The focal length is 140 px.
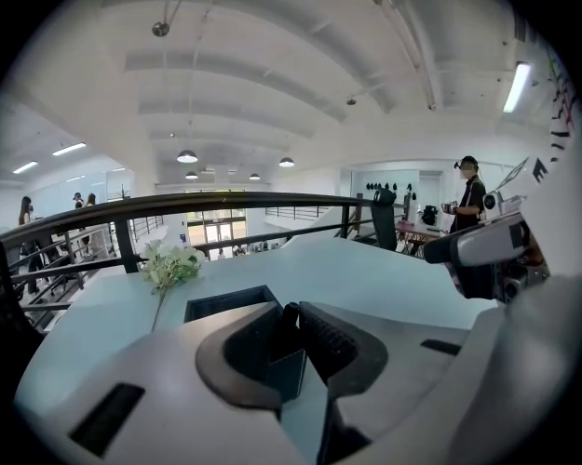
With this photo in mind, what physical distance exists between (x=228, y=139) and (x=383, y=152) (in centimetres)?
510.0

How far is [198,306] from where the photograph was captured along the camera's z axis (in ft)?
0.39

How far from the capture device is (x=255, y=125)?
394.8cm

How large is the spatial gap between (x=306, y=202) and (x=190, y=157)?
12.235 ft

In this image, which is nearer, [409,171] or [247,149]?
[409,171]

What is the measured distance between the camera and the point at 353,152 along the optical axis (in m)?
4.04

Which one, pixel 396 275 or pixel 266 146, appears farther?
pixel 266 146

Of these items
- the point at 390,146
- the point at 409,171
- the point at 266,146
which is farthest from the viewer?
the point at 266,146

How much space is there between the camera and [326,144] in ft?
15.29

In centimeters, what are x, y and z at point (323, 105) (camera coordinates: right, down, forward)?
(92.0, -357.5, 311.8)

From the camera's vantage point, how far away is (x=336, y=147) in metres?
4.41

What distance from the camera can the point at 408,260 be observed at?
0.51 metres

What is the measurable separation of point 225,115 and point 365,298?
496.3 cm

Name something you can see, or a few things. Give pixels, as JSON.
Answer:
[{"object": "slim dark pen", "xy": [289, 320]}]

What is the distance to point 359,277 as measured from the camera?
407 mm

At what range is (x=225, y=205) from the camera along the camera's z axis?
592 millimetres

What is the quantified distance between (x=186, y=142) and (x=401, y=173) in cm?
754.5

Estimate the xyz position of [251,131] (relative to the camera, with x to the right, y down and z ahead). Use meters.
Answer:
(-1.367, -3.571, 4.251)
